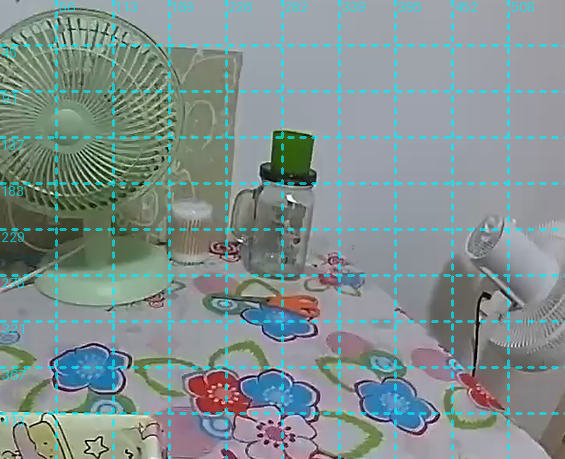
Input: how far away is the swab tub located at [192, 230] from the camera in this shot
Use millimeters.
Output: 704
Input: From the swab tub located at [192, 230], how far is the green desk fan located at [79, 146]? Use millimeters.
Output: 256
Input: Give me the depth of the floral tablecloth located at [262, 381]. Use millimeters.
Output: 483
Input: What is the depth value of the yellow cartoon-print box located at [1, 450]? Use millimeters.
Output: 252
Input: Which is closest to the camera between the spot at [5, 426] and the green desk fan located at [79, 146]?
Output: spot at [5, 426]
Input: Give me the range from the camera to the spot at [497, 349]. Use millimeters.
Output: 903
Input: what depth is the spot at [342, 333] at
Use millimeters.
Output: 595
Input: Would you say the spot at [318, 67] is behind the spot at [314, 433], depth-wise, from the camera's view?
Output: yes
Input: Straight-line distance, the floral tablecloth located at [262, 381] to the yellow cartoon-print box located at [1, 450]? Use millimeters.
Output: 271
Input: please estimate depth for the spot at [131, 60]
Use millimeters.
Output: 470
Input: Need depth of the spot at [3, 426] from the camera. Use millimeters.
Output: 250
